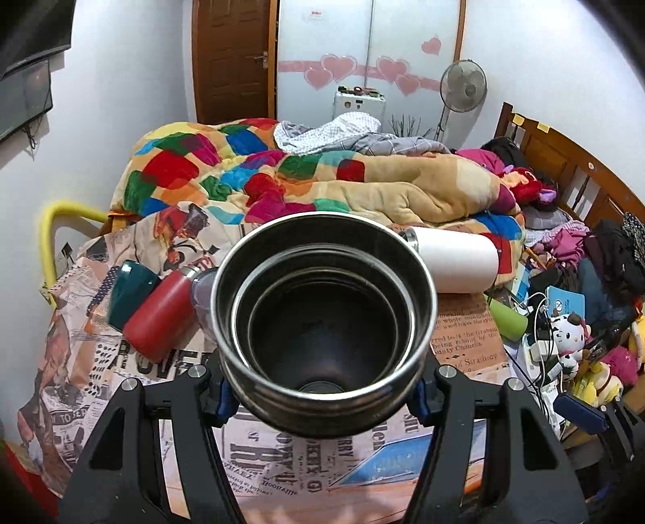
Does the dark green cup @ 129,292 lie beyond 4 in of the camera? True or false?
True
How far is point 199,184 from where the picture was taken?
24.1 in
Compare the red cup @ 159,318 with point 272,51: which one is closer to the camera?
The red cup @ 159,318
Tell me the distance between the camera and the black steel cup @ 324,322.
5.0 in
